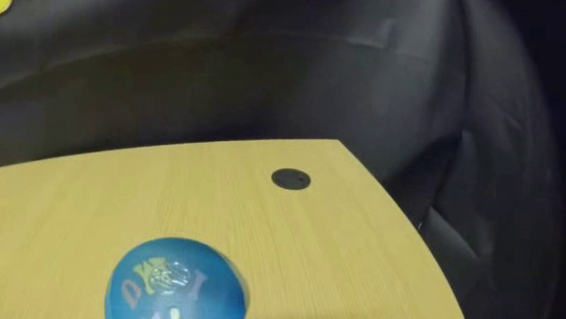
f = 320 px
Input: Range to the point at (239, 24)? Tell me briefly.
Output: The point at (239, 24) is at a depth of 563 mm.
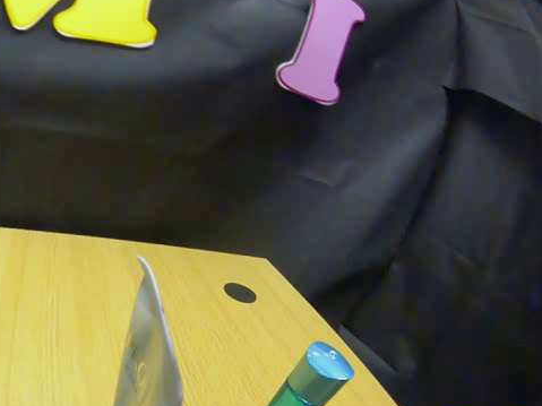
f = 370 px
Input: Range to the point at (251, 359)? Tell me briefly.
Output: The point at (251, 359) is at a depth of 374 mm.
